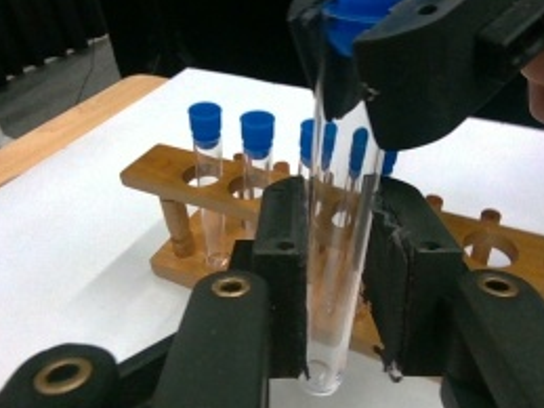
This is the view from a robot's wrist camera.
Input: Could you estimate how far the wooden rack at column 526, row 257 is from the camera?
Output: about 18.8 cm
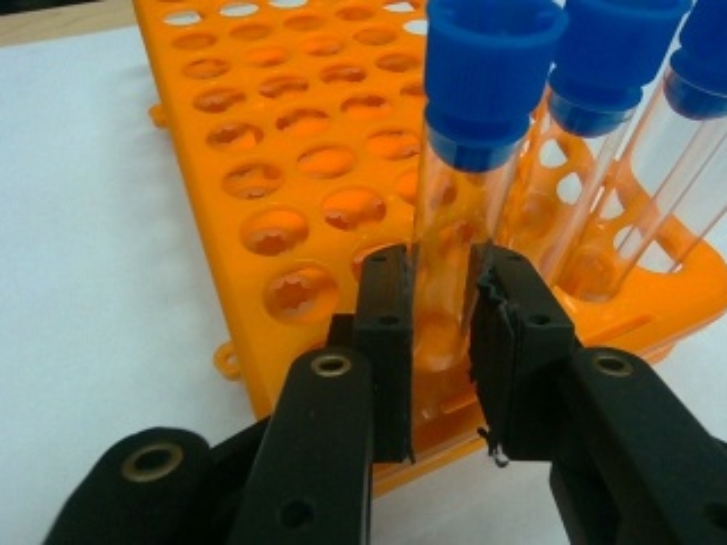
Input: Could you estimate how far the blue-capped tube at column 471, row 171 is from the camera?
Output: about 5.8 cm
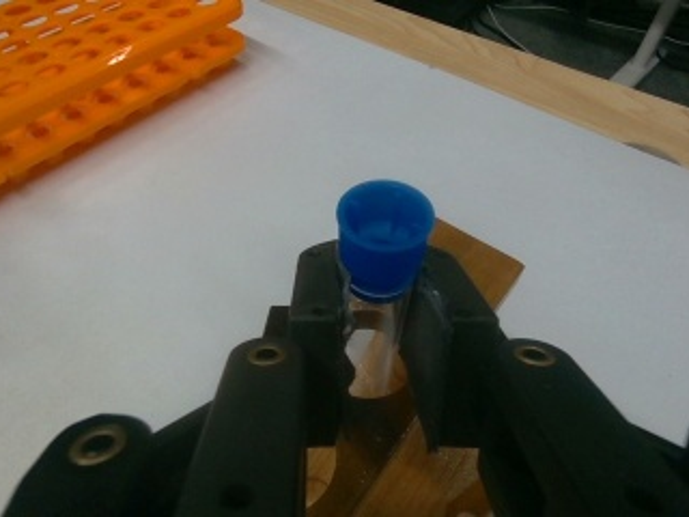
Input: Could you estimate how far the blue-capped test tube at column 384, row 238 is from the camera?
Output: about 7.2 cm
